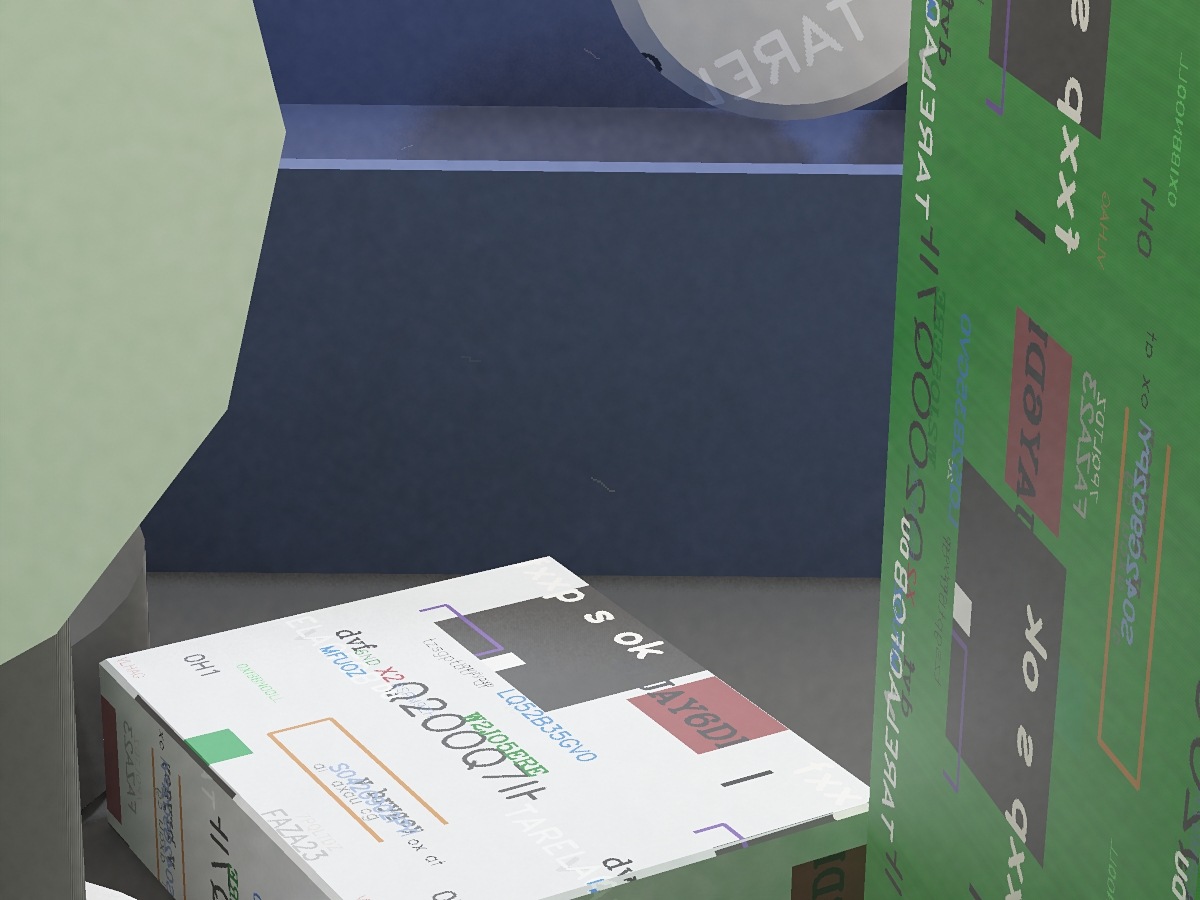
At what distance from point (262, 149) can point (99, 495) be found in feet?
0.102

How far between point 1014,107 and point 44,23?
0.415 feet

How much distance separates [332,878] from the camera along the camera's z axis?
15.04 inches

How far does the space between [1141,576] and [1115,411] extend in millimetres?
17

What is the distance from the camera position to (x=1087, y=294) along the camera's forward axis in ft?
0.992

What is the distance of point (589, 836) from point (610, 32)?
1.435 feet

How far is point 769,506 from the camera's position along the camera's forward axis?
1.743 ft

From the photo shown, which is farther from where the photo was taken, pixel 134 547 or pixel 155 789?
pixel 134 547

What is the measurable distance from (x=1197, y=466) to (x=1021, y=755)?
61 millimetres

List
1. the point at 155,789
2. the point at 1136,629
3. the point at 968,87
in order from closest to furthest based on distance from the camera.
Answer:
the point at 1136,629
the point at 968,87
the point at 155,789

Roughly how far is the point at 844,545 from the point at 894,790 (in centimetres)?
16.0

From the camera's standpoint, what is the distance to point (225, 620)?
1.696 ft

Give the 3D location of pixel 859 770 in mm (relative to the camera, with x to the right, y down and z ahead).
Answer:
(41, 50, 470)

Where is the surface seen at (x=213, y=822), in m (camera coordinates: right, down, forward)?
(-0.053, 0.051, 0.410)

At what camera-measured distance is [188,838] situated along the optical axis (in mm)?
420

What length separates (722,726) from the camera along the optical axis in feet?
1.384

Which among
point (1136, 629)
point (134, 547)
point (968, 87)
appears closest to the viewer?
point (1136, 629)

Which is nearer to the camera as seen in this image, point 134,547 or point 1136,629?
point 1136,629

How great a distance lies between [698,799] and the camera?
40.2cm

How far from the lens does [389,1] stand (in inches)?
31.32

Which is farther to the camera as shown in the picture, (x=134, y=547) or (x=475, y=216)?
(x=475, y=216)

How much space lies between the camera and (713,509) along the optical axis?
1.743ft

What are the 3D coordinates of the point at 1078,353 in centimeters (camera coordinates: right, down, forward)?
(4.9, -1.0, 30.6)
